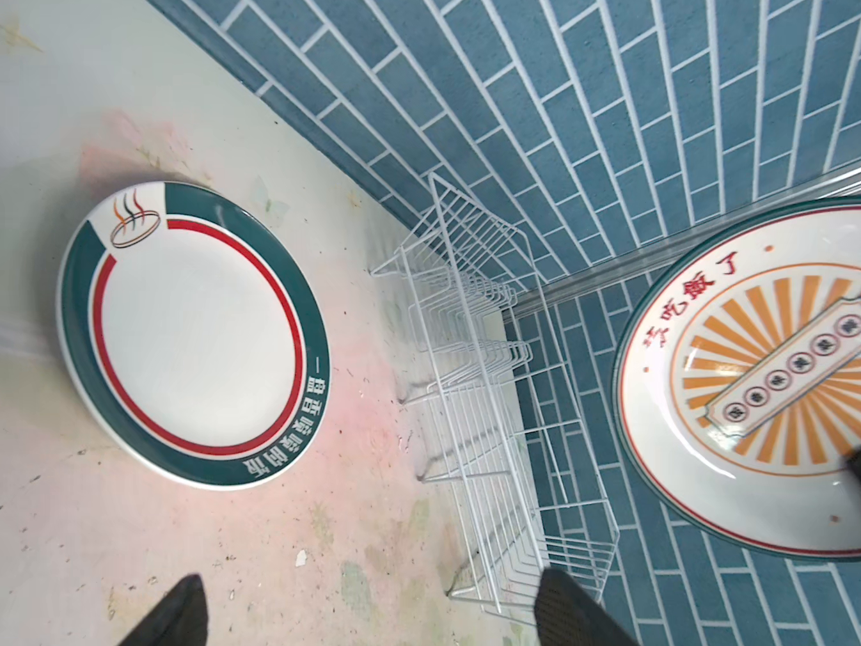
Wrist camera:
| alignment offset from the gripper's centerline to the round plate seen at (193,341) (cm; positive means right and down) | (-12.5, 5.2) |
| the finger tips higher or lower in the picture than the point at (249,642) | higher |
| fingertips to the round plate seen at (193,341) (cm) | 24.2 |
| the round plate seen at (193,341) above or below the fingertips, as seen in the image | above |
